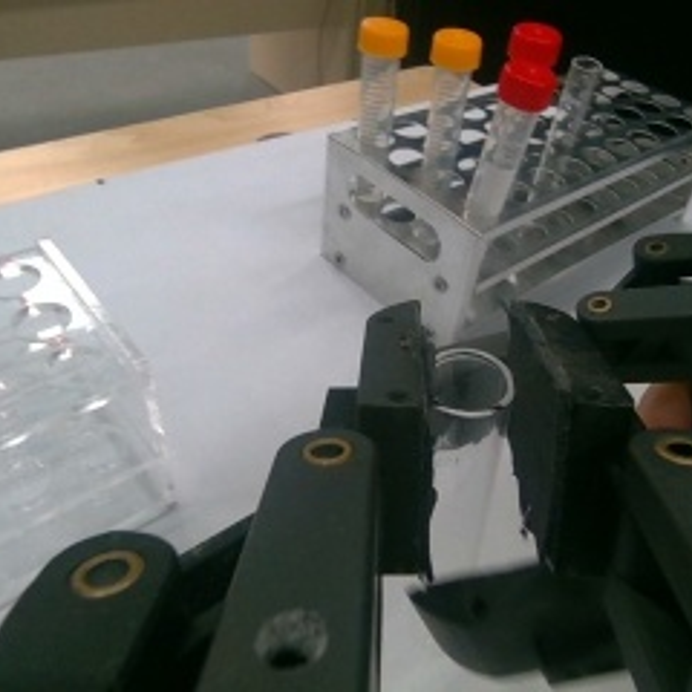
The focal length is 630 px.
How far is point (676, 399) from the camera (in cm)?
14.9
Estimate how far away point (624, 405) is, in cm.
7.7
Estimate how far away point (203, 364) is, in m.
0.285
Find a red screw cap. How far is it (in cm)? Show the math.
Location: (526, 79)
Endpoints: (499, 77), (551, 94)
Span in pixels = √((551 − 499)² + (94 − 77)²) = 55 px
True span ≈ 2.0 cm
Distance from the camera = focal length × true span / span in pixels = 630 × 2.0 / 55 = 22.9 cm
